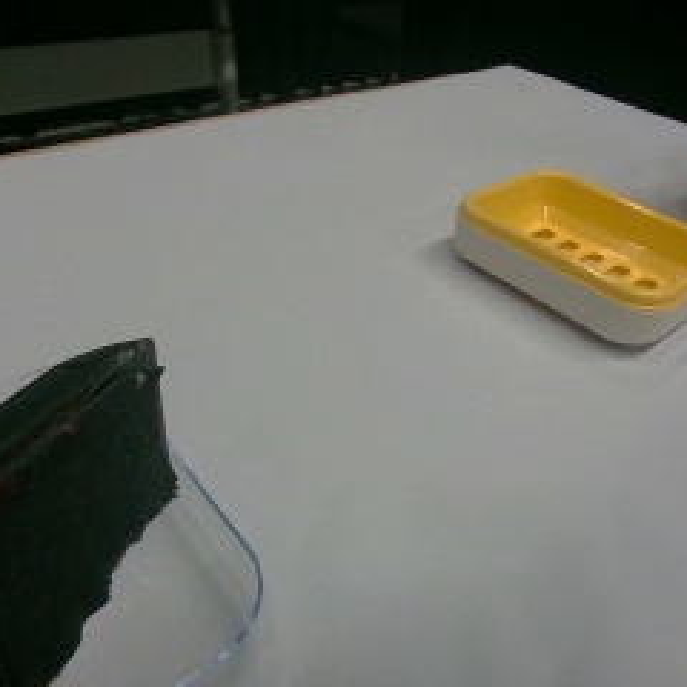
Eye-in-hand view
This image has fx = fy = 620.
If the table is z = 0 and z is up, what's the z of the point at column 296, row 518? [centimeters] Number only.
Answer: 0.0
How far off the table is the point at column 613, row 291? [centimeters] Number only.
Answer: 3.3
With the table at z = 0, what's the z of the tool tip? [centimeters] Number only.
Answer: 10.7
